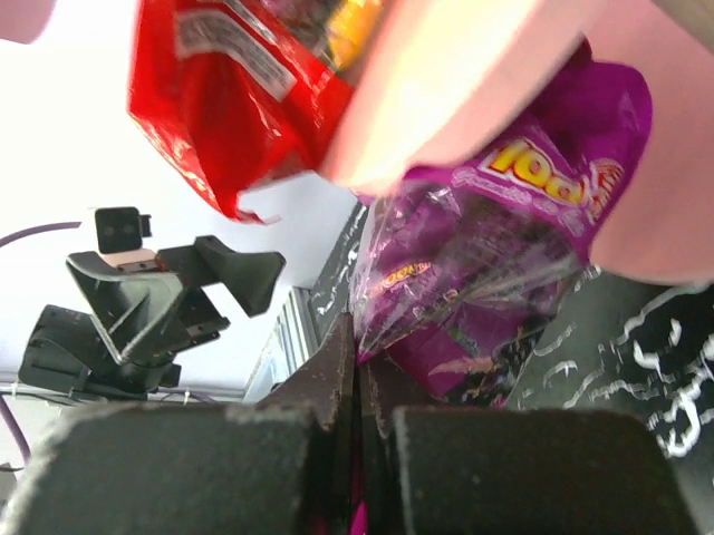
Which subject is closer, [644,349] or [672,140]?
[672,140]

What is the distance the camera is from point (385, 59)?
0.137 meters

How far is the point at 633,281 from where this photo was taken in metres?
0.248

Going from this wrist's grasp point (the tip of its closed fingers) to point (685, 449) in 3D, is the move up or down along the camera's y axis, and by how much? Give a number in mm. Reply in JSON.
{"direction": "down", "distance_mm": 67}

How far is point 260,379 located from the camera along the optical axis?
0.799 meters

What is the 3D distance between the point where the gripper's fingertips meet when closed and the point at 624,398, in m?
0.181

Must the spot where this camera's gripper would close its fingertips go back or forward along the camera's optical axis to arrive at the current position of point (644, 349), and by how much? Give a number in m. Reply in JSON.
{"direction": "forward", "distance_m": 0.087}

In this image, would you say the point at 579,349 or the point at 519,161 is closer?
the point at 519,161

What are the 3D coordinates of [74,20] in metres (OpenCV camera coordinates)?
(-0.298, -0.261, 0.448)

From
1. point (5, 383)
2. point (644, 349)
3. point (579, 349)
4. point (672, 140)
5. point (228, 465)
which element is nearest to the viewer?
point (228, 465)

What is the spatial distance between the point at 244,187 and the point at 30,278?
2.132 ft

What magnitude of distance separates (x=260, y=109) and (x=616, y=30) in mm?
232

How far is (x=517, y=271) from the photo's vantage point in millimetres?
111

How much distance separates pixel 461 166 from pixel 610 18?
23.0cm

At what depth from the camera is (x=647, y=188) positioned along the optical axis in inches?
8.76

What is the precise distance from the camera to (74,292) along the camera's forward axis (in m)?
0.650

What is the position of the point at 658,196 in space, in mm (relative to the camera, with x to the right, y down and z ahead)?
(149, -38, 217)

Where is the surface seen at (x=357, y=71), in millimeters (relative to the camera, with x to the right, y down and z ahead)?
(-1, -70, 151)

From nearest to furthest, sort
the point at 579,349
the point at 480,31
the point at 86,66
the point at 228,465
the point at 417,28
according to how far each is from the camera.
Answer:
the point at 228,465, the point at 480,31, the point at 417,28, the point at 579,349, the point at 86,66

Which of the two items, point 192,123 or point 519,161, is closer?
point 519,161

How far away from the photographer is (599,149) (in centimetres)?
11.9

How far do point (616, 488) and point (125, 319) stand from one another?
0.349 m

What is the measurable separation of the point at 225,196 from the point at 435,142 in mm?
73

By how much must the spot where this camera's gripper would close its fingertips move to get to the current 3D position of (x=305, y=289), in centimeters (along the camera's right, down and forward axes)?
(-9.4, 1.0, 59.9)

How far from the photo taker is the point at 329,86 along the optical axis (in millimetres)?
149

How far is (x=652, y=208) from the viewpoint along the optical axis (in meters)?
0.219

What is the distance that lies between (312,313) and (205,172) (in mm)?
531
